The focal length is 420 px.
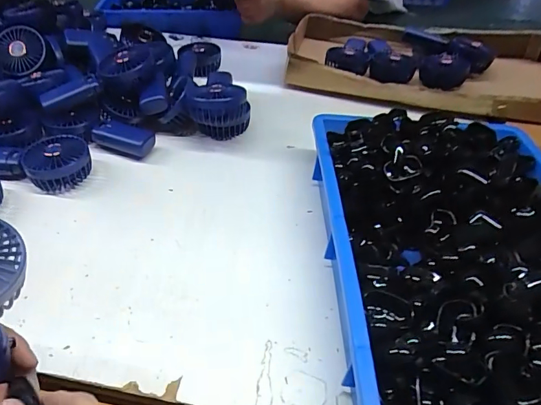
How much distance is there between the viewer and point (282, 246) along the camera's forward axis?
52.3 cm

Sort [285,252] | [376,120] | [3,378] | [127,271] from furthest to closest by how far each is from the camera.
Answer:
[376,120] → [285,252] → [127,271] → [3,378]

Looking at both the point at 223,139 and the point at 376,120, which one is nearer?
the point at 376,120

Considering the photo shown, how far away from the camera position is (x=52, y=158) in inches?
21.14

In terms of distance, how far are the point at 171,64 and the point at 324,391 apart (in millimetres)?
599

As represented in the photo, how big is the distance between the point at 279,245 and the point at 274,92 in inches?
16.87

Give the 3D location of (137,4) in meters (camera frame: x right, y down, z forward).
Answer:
(-0.378, -0.564, 1.166)

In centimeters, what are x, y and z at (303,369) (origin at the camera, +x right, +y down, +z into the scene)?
(3.0, 15.7, 40.3)

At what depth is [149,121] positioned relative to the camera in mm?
657

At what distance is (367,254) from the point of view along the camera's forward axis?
18.63 inches

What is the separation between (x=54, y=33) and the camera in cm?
72.6

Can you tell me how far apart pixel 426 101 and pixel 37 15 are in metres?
0.720

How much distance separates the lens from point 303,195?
597mm

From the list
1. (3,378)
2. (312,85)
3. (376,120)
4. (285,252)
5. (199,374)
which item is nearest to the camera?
(3,378)

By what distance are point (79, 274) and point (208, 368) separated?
0.597ft

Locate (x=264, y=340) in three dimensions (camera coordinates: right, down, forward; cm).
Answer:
(-0.6, 13.6, 41.7)

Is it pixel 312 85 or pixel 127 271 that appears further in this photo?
pixel 312 85

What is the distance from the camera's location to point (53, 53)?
2.419ft

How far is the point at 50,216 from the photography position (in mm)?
516

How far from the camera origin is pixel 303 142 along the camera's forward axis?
2.281 ft

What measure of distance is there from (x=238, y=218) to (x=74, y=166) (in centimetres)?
22.7

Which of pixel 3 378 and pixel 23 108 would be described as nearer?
pixel 3 378

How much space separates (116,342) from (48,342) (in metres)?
0.065
